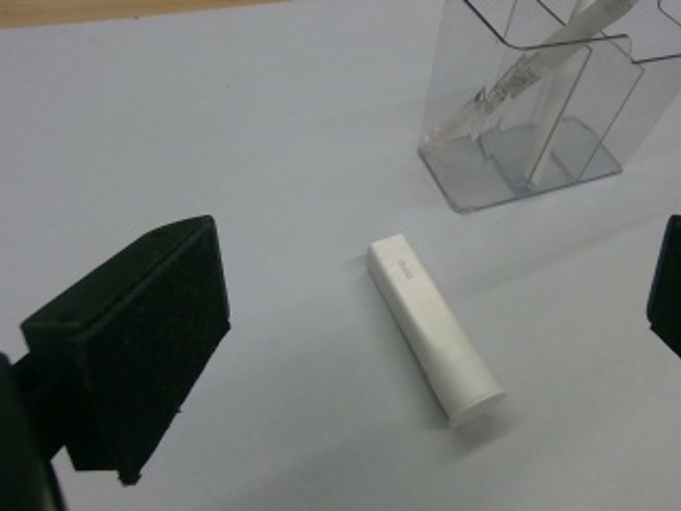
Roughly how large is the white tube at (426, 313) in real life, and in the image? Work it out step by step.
True size ~ 8.9 cm
Opposite edges: (387, 238), (479, 413)
Size in the image = sqrt((479 - 387)**2 + (413 - 238)**2) = 198 px
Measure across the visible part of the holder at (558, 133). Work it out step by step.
True size ~ 13.3 cm
Opposite edges: (426, 106), (665, 106)
Size in the image = 665 - 426 = 239 px
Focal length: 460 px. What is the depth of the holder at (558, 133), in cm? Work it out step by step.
Distance from the camera = focal length * true size / size in the image = 460 * 13.3 / 239 = 25.6 cm
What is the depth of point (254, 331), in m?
0.21
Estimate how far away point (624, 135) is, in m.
0.27
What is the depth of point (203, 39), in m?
0.34
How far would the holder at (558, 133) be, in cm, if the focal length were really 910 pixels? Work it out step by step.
Distance from the camera = focal length * true size / size in the image = 910 * 13.3 / 239 = 50.6 cm
